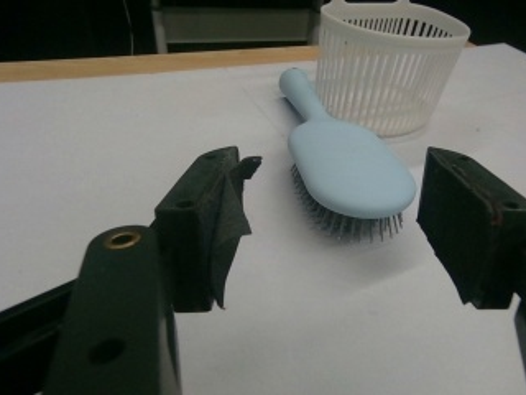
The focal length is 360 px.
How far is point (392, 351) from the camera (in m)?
0.185
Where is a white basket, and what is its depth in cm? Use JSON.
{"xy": [392, 45], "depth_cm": 27.7}
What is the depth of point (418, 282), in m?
0.221
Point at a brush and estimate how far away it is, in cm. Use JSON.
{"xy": [354, 180], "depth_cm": 21.9}
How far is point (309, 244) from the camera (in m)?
0.231
